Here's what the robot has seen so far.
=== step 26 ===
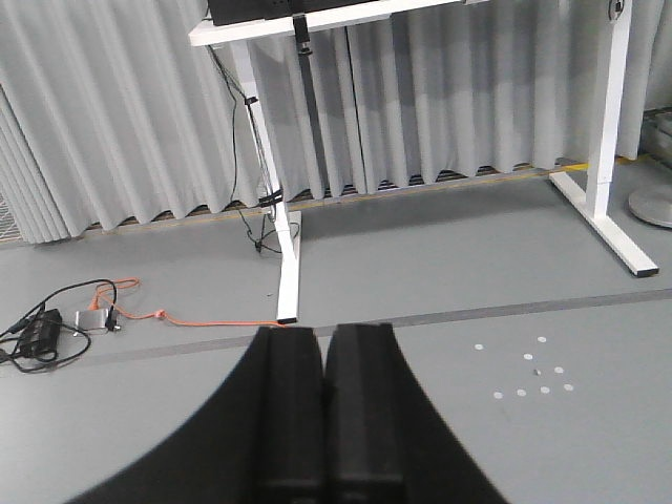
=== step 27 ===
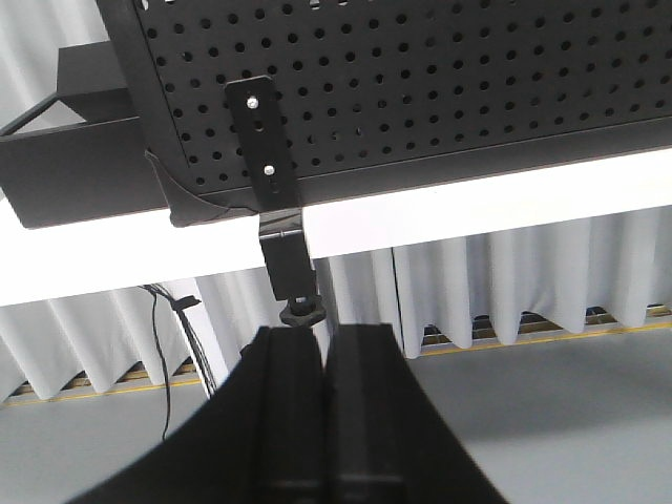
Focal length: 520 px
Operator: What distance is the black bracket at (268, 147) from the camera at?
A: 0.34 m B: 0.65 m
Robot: A
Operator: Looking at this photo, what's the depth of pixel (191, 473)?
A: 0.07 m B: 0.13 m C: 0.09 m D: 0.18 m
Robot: A
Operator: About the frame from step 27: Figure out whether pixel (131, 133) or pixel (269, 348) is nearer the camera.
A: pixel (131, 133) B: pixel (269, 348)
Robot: B
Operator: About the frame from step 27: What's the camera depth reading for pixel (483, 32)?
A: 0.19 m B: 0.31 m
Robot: B
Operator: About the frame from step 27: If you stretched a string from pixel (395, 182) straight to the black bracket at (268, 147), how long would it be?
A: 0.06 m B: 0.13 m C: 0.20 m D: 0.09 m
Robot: D
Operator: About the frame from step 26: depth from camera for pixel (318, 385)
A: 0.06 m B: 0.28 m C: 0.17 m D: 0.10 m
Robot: D
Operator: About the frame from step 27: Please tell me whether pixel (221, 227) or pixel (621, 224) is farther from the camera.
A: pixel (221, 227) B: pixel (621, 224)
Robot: B
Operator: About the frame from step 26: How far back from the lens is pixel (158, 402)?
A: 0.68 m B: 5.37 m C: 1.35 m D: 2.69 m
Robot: C
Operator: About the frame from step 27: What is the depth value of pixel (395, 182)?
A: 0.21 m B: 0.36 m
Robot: B
